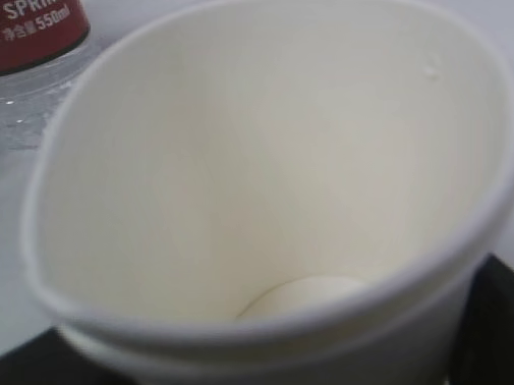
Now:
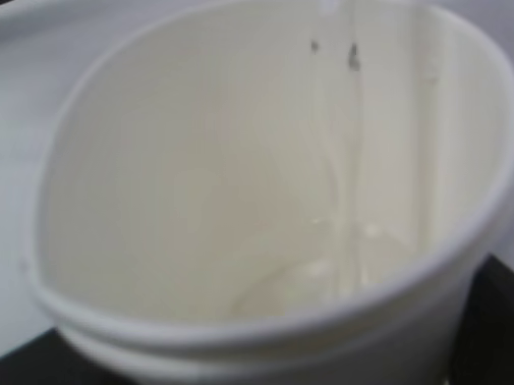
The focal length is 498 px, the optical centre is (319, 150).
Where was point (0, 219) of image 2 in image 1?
out of view
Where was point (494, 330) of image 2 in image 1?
on the gripper
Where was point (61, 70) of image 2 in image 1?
out of view
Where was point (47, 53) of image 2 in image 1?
out of view
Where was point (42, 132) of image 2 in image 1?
out of view
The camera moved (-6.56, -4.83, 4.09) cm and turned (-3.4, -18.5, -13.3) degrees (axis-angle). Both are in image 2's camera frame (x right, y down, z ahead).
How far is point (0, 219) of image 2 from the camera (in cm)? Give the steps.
In image 1: out of view, so can't triangulate
Depth by eye ≈ 21.3 cm
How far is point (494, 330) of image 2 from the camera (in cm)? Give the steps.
In image 1: it moves with the camera, so can't triangulate
Depth by eye ≈ 7.2 cm
